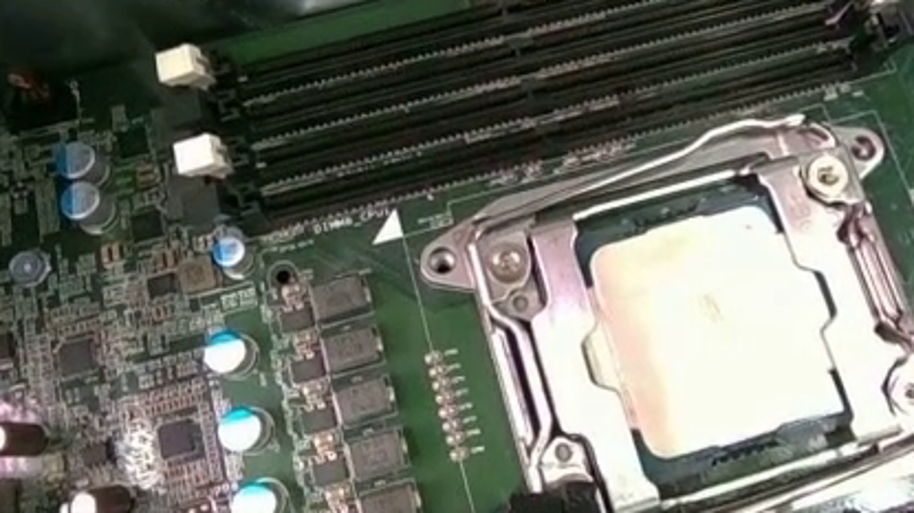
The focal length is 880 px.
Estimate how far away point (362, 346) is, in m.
0.168
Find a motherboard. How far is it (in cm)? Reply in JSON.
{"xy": [232, 324], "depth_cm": 17.6}
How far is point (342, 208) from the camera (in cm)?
18.2
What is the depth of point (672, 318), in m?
0.170
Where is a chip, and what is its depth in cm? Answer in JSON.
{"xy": [340, 298], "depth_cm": 17.1}
